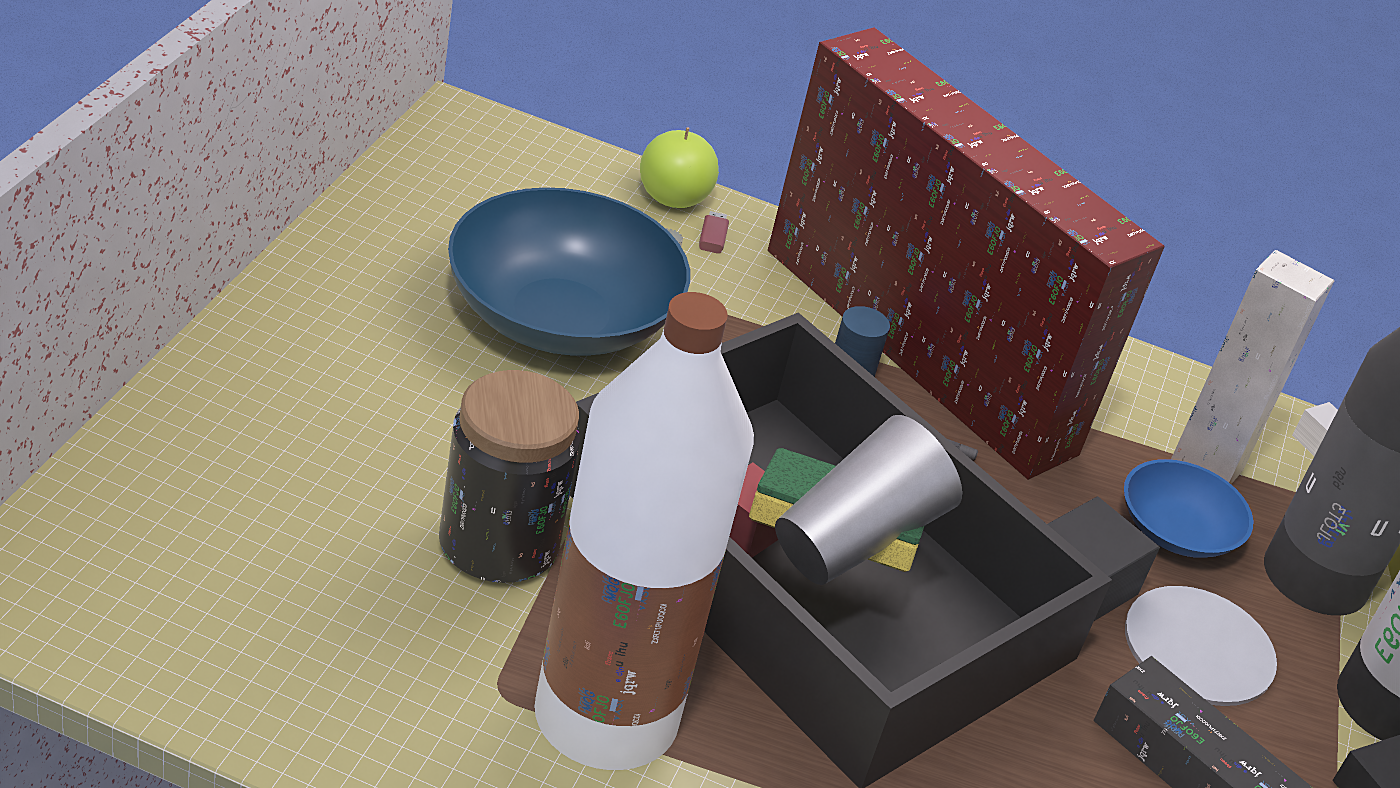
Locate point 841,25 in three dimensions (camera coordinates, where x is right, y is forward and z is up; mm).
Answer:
(242, 3415, 629)

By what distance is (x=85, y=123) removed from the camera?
1176mm

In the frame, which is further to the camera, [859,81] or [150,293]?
[859,81]

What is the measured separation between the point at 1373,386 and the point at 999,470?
0.896 ft

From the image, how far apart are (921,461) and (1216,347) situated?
177.2 cm

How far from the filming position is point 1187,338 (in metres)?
2.900

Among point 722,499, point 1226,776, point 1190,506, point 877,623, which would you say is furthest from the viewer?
point 1190,506

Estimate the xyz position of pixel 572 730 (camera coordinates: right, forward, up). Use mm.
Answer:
(-74, 1157, -195)

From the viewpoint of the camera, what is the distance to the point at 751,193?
9.783 feet

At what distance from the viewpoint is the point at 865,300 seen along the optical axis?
4.971 feet

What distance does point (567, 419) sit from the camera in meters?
1.215

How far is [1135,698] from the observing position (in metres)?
1.240

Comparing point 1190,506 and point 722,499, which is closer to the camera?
point 722,499

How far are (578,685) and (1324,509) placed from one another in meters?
0.537

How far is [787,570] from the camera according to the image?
1318mm

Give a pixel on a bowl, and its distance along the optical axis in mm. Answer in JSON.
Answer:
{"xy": [1187, 508], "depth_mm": 1437}

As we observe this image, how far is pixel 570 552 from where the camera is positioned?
1.095 meters

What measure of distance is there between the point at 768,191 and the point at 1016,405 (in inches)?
63.32
